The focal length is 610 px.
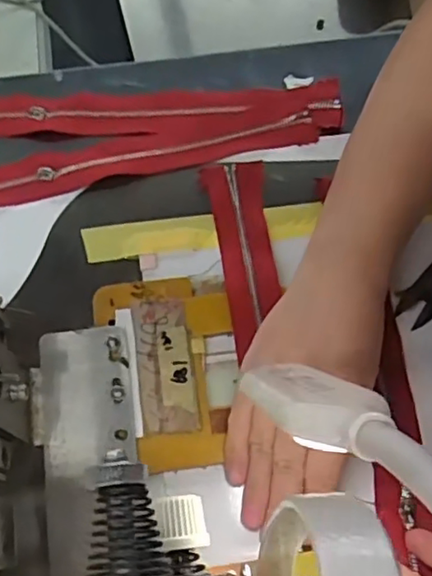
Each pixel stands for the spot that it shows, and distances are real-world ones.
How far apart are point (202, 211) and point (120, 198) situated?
2.12 inches

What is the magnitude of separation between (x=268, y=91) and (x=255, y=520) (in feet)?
0.946

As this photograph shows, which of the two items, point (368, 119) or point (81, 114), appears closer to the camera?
point (368, 119)

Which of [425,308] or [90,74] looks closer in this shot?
[425,308]

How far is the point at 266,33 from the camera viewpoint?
88.5cm

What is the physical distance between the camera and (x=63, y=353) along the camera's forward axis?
35.1cm

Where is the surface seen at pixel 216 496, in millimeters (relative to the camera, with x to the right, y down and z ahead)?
(0, 115, 328)

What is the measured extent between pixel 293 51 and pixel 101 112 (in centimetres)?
14.0

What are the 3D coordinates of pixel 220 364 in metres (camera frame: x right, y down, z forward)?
(0.002, 0.045, 0.359)

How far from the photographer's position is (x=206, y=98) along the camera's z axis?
0.434m

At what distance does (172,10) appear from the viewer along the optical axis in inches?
33.97

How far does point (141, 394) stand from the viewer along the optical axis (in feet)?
1.129

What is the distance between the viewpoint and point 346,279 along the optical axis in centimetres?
33.4

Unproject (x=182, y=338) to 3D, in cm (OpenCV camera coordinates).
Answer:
(-2.0, 3.0, 35.8)

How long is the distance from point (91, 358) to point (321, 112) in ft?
0.742

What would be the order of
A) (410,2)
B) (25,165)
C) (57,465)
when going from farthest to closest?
(410,2)
(25,165)
(57,465)

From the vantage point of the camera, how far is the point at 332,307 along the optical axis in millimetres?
326

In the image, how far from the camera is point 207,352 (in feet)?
1.188

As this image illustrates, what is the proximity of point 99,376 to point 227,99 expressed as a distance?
0.215 m

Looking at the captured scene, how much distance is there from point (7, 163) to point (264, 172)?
0.561 feet

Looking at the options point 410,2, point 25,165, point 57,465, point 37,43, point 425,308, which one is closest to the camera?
point 57,465

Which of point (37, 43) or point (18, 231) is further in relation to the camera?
point (37, 43)

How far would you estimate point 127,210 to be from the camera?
1.301ft
